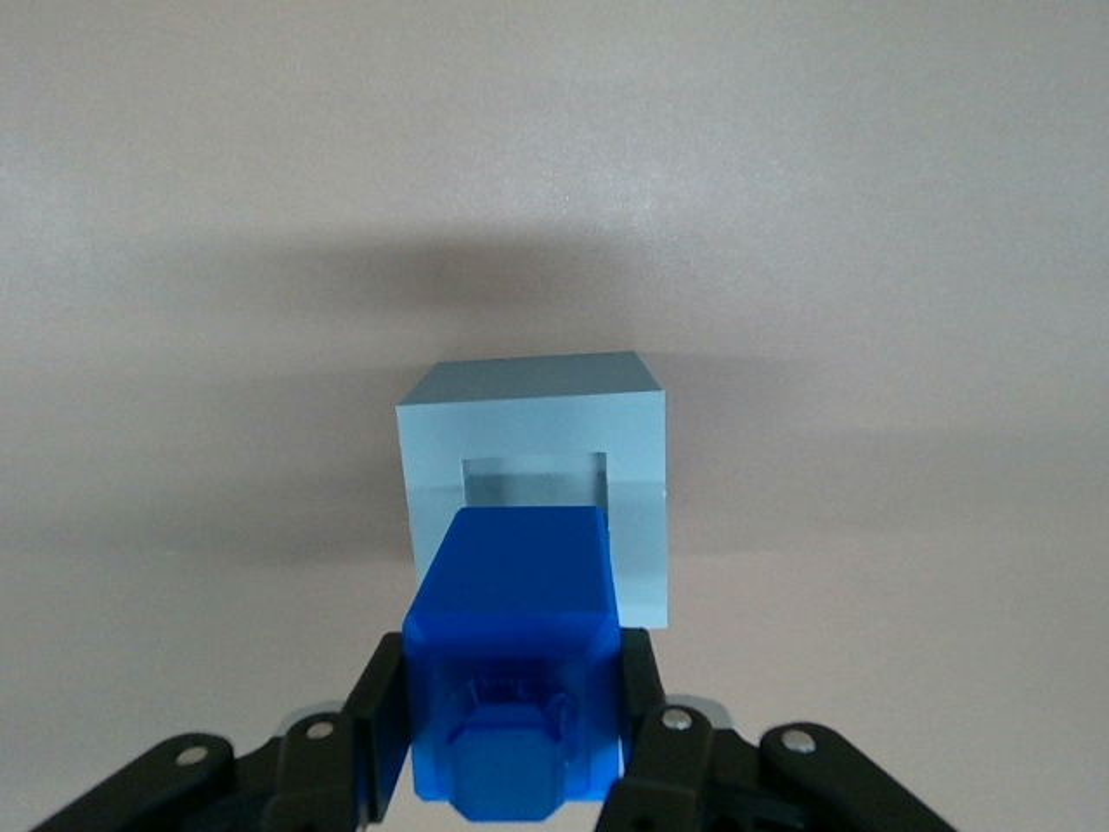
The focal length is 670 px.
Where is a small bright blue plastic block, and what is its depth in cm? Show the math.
Position in the image: (510, 624)
Edge pixels: (406, 664), (617, 664)
Apparent size = 617 − 406 = 211 px
Physical size ≈ 4.3 cm
Distance = focal length × physical size ÷ apparent size = 670 × 4.3 ÷ 211 = 13.7 cm
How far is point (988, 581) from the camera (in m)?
0.33
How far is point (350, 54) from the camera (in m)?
0.27
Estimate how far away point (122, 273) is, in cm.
28.9
